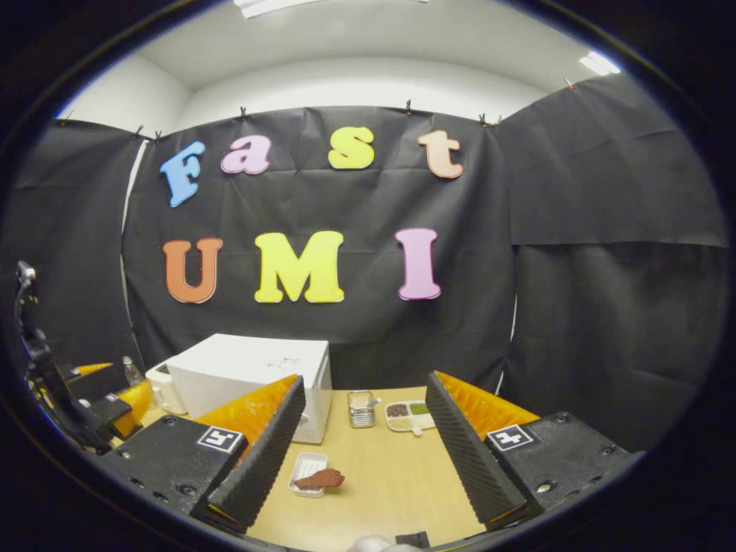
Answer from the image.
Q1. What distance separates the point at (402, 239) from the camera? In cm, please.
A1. Maybe 95.4 cm.

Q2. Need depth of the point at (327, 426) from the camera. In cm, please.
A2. Its depth is about 59.0 cm.

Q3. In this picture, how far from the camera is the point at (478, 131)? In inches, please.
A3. That's 37.3 in.

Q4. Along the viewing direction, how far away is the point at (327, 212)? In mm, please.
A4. About 960 mm from the camera.

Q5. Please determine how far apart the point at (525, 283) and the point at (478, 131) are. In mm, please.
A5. Roughly 874 mm in a straight line.

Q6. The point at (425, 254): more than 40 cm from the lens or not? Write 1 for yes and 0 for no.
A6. 1

